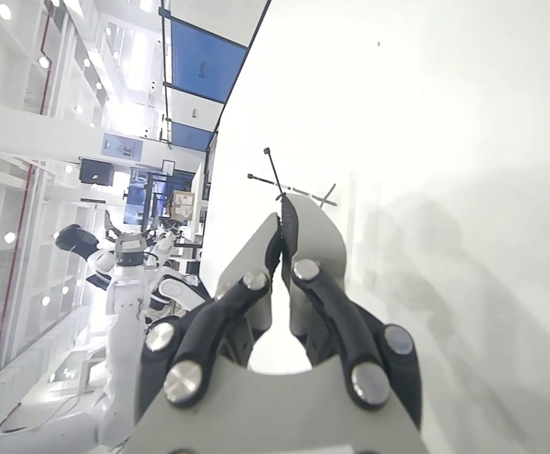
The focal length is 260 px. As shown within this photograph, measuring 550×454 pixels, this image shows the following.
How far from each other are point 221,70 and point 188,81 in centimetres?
55.9

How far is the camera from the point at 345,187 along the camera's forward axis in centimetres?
16.5

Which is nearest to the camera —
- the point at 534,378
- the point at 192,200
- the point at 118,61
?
the point at 534,378

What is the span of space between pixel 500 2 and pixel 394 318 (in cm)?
13.7

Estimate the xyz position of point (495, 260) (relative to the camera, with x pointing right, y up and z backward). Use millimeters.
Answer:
(77, -11, -81)

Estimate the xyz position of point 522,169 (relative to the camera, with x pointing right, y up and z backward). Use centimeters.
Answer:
(8.2, 1.9, -7.5)

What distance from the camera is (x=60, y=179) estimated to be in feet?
20.018

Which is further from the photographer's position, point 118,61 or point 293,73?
point 118,61

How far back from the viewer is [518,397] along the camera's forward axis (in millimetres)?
72

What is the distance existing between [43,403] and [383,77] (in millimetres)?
7092

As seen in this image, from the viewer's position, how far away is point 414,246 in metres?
0.110

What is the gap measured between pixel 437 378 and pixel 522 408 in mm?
26

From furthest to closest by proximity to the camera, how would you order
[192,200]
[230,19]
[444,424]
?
[230,19]
[192,200]
[444,424]

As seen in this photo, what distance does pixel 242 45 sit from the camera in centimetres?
283.1

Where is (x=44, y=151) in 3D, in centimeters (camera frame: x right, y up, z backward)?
(-438.2, 147.3, -472.5)

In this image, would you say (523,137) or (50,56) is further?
(50,56)

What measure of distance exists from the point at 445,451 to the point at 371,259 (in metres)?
0.080

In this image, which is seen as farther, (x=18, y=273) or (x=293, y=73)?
(x=18, y=273)

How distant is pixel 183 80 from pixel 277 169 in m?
3.970

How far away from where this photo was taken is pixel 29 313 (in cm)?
527.6

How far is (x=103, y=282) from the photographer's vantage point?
1.835 meters

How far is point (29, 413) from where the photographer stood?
459.8 cm

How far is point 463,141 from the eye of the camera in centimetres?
9.3
